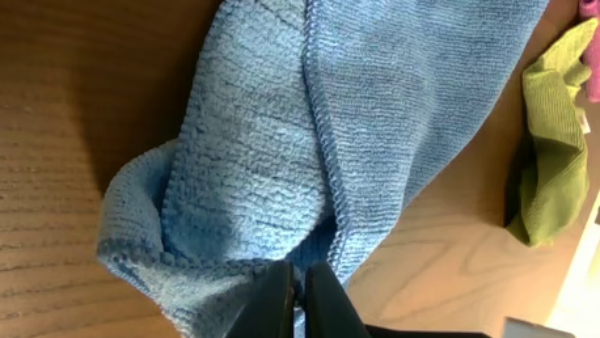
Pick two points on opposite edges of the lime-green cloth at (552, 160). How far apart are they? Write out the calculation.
Physical span ≈ 19.5 cm
Endpoints: (543, 244), (566, 33)
Span in pixels = √((566 − 543)² + (244 − 33)²) = 212 px
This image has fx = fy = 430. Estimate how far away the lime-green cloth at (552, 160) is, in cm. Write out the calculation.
Distance = focal length × physical span / span in pixels = 430 × 19.5 / 212 = 39.6 cm
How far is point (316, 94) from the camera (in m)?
0.158
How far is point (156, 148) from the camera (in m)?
0.135
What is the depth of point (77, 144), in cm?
12.7
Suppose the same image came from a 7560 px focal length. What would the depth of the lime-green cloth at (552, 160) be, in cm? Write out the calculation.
Distance = focal length × physical span / span in pixels = 7560 × 19.5 / 212 = 695.4 cm
